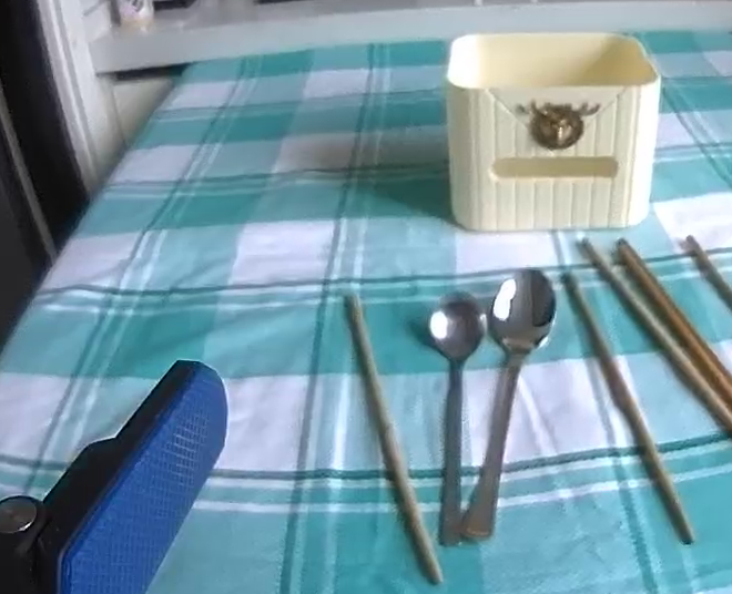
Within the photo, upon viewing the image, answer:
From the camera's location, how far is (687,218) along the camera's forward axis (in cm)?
52.1

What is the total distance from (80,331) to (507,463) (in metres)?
0.33

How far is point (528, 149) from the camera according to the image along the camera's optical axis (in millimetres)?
489

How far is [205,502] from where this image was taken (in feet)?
1.23

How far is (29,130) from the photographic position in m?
0.93

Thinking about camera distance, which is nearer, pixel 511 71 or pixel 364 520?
pixel 364 520

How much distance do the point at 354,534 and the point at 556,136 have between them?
0.31m

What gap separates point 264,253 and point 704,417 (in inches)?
13.94

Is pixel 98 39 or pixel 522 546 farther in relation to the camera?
pixel 98 39

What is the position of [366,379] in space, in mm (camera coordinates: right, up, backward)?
(-1, -53, -436)

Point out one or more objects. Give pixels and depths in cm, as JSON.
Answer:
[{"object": "empty box", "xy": [553, 134], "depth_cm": 47.5}]

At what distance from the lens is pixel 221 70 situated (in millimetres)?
896

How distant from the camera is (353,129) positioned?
71.4 cm

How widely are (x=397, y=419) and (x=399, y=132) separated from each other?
0.38m

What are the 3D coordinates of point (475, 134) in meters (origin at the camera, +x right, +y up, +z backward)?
(0.080, 0.119, -0.490)

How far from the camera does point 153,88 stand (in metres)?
0.96

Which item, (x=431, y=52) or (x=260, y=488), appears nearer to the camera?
(x=260, y=488)

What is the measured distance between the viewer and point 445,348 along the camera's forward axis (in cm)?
44.2
